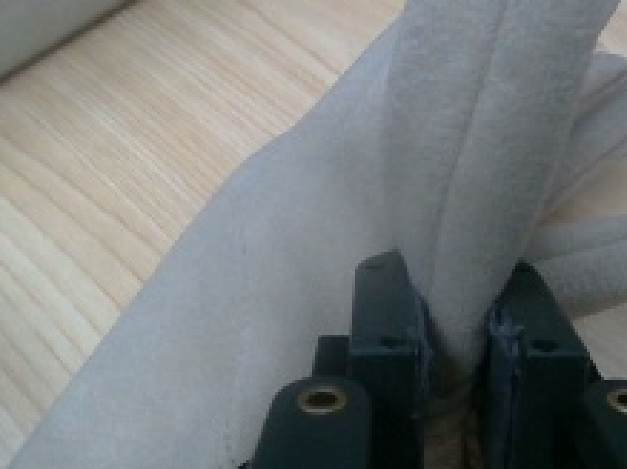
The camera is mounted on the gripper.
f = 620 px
How far into the scene is the point at column 10, row 298, counting from the camera? Use inches. Reply in plain English. The point at column 10, row 298 lies at roughly 7.2 inches from the camera.
How much distance lies between the point at column 10, row 298 and the point at column 270, row 138, point to point? Use inches. Reply in plain English. The distance of the point at column 10, row 298 from the point at column 270, row 138 is about 3.5 inches.
Which one is closer up, the point at column 216, row 261 or the point at column 270, row 138? Reply in plain English. Looking at the point at column 216, row 261 and the point at column 270, row 138, the camera sits closer to the point at column 216, row 261.
Distance of the point at column 178, row 170 from the lens? Use inches. Reply in plain English. From the viewpoint of this photo, the point at column 178, row 170 is 8.0 inches away.
Camera-to-point at column 55, row 321 range? Use inches. Reply in plain English. The point at column 55, row 321 is at a depth of 6.9 inches.
